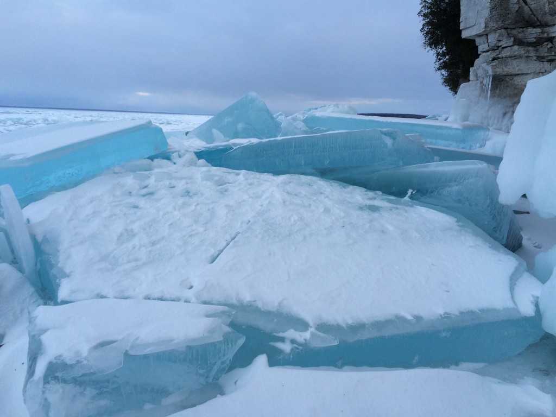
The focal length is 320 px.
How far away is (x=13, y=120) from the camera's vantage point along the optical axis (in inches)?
321

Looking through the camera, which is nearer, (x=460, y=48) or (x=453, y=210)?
(x=453, y=210)

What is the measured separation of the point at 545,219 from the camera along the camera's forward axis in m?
2.38

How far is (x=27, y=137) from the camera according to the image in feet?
8.60

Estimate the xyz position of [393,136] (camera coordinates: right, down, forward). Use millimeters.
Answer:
(861, -537, 2381)

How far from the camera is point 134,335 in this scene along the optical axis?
95 cm

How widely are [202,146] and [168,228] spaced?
1726 mm

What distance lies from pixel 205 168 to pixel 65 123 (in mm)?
1975

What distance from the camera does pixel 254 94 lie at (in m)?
3.85

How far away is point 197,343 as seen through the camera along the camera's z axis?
3.06ft

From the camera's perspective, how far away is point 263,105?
3.90 m

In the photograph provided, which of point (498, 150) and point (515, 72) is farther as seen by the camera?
point (515, 72)

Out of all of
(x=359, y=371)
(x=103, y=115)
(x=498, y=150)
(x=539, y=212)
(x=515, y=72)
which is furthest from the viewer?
(x=103, y=115)

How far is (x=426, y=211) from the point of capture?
1.87m

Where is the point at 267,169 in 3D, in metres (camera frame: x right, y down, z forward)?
(-0.08, -0.31, 2.58)

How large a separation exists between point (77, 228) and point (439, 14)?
8.12m

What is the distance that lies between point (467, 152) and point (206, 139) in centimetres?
300

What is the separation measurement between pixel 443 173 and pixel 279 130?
8.40 ft

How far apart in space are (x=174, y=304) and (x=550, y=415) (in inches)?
46.4

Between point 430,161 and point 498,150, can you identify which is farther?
point 498,150

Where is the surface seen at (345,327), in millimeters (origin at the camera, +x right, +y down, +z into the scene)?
(222, 395, 1057)

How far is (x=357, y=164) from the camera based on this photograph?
7.91 ft

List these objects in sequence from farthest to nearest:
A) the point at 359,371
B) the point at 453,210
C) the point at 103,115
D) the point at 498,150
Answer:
the point at 103,115 > the point at 498,150 > the point at 453,210 > the point at 359,371
